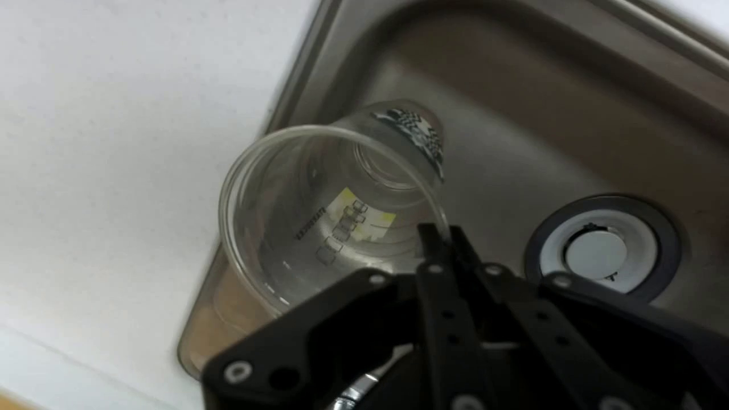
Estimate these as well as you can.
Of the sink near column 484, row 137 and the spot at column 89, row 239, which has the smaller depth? spot at column 89, row 239
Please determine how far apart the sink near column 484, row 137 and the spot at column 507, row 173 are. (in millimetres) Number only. 55
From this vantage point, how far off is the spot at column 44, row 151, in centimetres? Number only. 35.9
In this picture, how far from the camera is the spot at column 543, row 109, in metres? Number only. 0.464
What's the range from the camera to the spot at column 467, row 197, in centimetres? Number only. 52.5
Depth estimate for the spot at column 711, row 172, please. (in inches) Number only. 18.4
